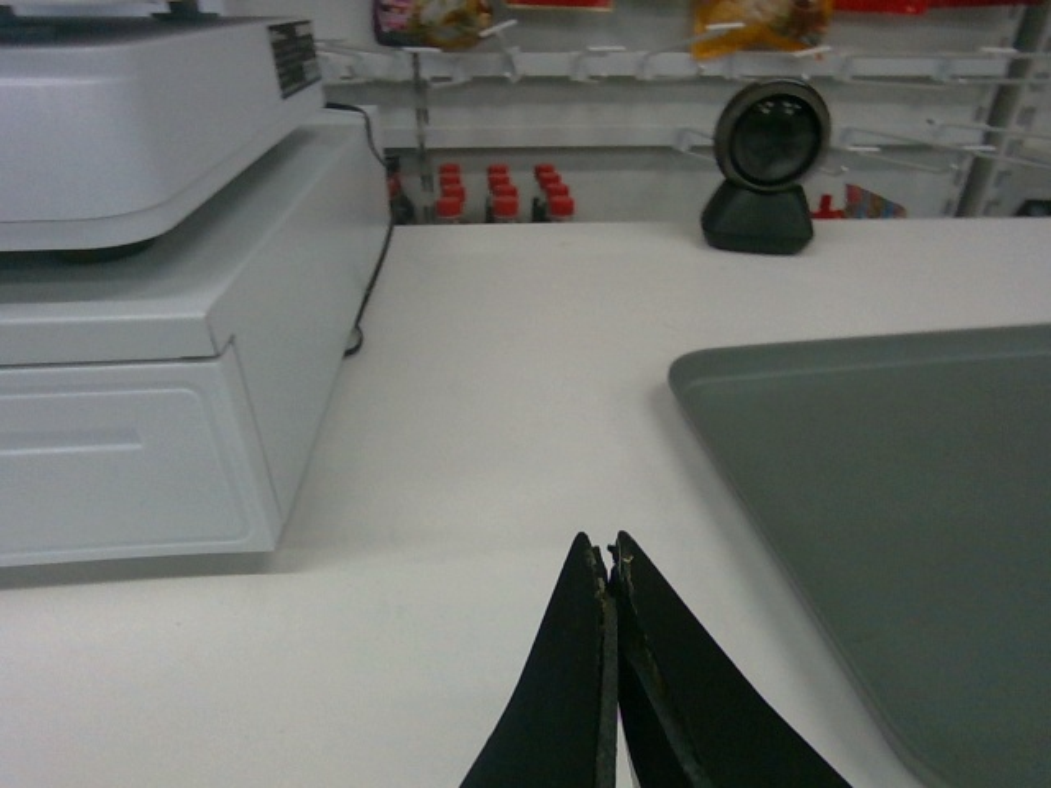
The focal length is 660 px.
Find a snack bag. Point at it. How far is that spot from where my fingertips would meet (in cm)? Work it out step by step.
Where the fingertips would meet: pixel (598, 557), depth ≈ 10.0 cm
Snack bag: pixel (403, 23), depth ≈ 88.9 cm
Forward = object depth - fingertip depth = 88.9 - 10.0 = 78.9 cm
Right of the fingertips ≈ -19.4 cm
Down from the fingertips ≈ -54.4 cm
Distance = √(forward² + right² + down²) = √(78.9² + (-19.4)² + (-54.4)²) = 97.8 cm
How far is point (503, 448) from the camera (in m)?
0.324
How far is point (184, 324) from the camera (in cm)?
19.0
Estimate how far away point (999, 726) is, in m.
0.197
